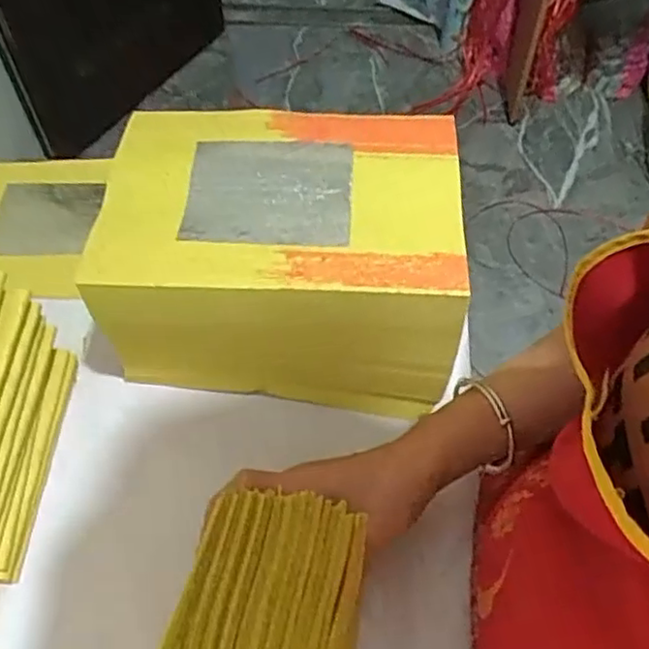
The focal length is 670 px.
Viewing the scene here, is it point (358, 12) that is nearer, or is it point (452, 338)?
point (452, 338)

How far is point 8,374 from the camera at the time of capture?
0.421 metres

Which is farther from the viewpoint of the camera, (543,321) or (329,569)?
(543,321)

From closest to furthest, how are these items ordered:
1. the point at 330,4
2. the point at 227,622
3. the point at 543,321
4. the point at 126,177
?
the point at 227,622
the point at 126,177
the point at 543,321
the point at 330,4

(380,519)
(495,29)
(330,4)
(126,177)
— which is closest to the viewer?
(380,519)

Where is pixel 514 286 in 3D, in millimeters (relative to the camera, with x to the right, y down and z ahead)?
(482, -97, 1694)

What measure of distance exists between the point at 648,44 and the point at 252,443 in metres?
2.142

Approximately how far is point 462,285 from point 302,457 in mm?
189

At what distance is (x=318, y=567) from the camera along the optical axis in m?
0.317

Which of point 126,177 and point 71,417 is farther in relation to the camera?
point 71,417

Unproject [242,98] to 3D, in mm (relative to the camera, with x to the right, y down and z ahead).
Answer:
(-272, -750, 2221)

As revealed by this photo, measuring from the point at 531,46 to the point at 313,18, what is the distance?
2.488 ft

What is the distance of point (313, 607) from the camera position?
30.8 cm

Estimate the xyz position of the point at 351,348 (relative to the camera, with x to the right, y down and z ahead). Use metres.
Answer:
(0.017, 0.015, 0.428)

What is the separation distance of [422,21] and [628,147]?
0.909 metres

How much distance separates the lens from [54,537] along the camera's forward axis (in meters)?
0.456

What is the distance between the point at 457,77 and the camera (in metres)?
2.175

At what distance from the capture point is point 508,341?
158.4cm

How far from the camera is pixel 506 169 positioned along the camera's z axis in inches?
81.52

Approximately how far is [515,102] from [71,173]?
1.805 m

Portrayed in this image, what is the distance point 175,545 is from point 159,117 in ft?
0.987

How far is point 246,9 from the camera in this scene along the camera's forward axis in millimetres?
2356

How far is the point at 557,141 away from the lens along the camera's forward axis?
2090 mm
